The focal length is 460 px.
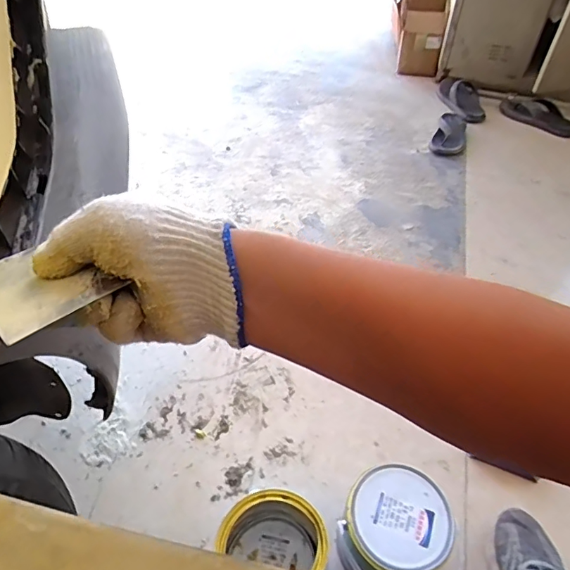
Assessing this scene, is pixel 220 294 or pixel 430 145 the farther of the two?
pixel 430 145

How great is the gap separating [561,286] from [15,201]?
50.15 inches

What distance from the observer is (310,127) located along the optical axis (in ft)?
5.39

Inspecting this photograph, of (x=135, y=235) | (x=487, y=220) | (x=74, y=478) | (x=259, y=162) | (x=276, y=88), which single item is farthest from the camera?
(x=276, y=88)

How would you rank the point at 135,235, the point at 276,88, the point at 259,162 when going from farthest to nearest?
the point at 276,88
the point at 259,162
the point at 135,235

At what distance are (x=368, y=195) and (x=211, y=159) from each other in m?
0.52

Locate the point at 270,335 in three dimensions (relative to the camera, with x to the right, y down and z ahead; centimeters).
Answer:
(-0.9, 3.0, 27.6)

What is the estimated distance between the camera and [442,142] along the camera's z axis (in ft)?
5.08

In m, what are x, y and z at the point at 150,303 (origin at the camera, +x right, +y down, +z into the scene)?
(-0.079, 0.011, 0.272)

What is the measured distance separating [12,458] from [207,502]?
1.458 feet

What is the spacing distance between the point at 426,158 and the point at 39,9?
4.302ft

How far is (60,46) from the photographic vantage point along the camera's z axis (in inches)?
18.50

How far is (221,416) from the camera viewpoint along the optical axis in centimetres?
92.0

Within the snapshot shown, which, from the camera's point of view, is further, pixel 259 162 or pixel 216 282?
pixel 259 162

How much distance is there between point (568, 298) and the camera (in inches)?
46.55

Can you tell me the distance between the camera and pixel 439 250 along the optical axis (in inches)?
49.74

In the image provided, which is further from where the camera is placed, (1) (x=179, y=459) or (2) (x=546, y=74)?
(2) (x=546, y=74)

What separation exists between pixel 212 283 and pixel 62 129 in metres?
0.31

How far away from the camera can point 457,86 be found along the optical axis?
5.580ft

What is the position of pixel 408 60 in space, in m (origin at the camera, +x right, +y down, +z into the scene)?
(0.512, -0.929, 1.913)

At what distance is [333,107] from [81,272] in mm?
1610

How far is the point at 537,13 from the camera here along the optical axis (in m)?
1.40

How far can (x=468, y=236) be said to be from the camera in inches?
50.81
